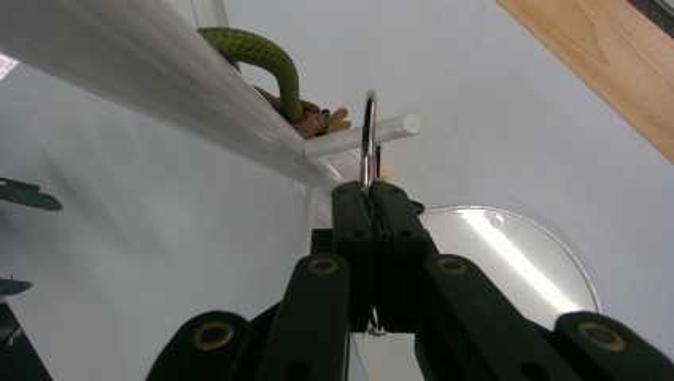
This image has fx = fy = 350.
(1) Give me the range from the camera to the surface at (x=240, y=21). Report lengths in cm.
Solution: I'd estimate 30.7 centimetres.
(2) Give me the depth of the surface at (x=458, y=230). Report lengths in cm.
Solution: It's 25.2 centimetres away.
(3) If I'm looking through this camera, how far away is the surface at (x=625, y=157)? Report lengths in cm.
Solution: About 24.5 centimetres from the camera.
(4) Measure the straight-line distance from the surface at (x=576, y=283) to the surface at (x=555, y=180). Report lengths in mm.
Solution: Looks like 74 millimetres.
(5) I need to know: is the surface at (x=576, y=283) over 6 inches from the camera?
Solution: yes
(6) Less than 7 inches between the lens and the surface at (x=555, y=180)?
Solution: no
